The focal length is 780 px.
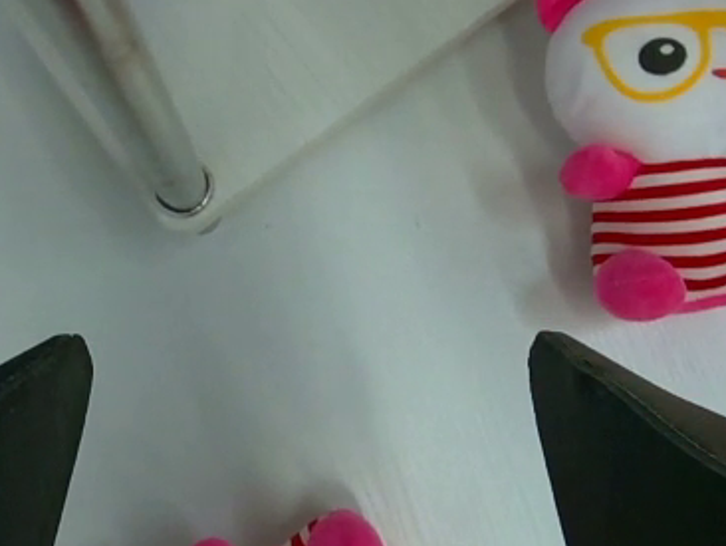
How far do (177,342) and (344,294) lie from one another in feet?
0.319

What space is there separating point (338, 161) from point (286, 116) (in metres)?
0.071

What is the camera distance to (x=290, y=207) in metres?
0.444

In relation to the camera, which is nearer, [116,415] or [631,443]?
[631,443]

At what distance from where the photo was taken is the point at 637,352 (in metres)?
0.450

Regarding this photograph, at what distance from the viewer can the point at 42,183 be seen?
1.419ft

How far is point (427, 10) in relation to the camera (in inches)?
15.71

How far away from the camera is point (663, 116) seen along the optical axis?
0.391 metres

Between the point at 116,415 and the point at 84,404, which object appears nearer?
the point at 84,404

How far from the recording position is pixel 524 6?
47.3cm

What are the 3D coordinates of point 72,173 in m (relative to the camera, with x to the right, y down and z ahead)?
(-0.168, -0.057, 0.435)

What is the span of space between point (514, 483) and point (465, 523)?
35 mm

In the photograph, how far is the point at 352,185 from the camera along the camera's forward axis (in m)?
0.448

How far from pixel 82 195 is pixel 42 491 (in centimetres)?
34.0

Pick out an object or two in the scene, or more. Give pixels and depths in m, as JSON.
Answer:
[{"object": "striped doll", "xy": [681, 147], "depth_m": 0.397}]

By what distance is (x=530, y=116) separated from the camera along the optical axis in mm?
463

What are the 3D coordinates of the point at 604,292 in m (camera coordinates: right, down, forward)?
(0.120, 0.010, 0.400)

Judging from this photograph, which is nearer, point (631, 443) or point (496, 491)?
point (631, 443)
